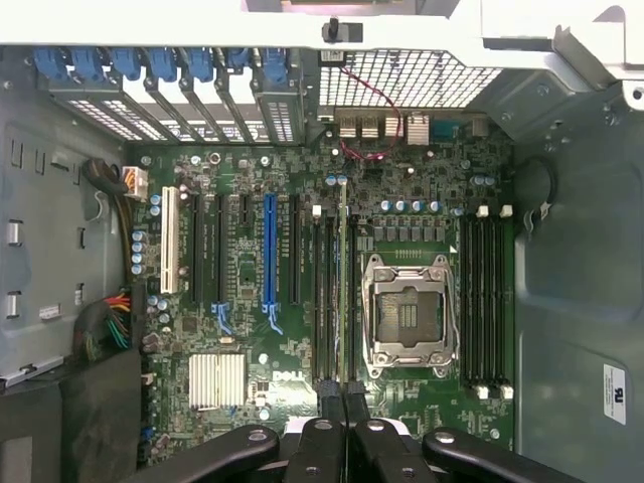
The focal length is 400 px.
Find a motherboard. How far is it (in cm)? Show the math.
Pixel: (298, 267)
Endpoints: (148, 301), (512, 286)
Size in the image = √((512 - 148)² + (301 - 286)²) = 364 px
Real size ≈ 30.4 cm
Distance from the camera = focal length × real size / size in the image = 400 × 30.4 / 364 = 33.4 cm
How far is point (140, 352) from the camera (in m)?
0.32
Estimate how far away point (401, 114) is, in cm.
30.8
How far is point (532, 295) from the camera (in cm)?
31.5
